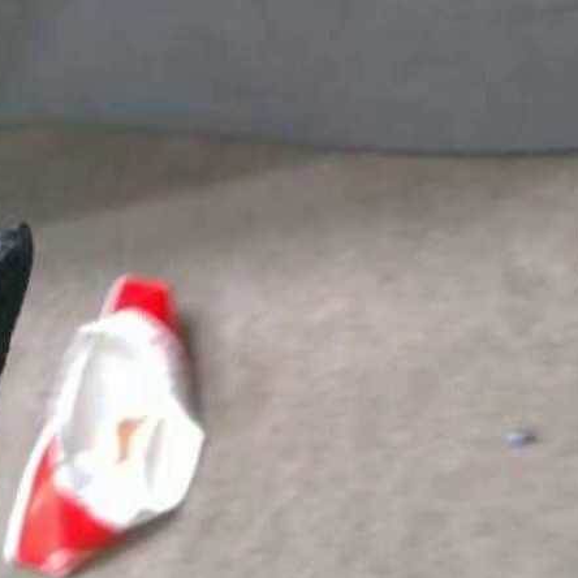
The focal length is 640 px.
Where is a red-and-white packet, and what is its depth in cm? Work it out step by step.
Location: (115, 457)
Edge pixels: (50, 410), (197, 462)
Size in pixels = sqrt((197 - 50)^2 + (462 - 410)^2) = 156 px
True size ≈ 9.9 cm
Depth = focal length * true size / size in pixels = 640 * 9.9 / 156 = 40.6 cm
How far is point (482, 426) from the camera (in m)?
0.375
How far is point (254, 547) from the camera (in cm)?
38.7
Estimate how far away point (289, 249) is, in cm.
48.0
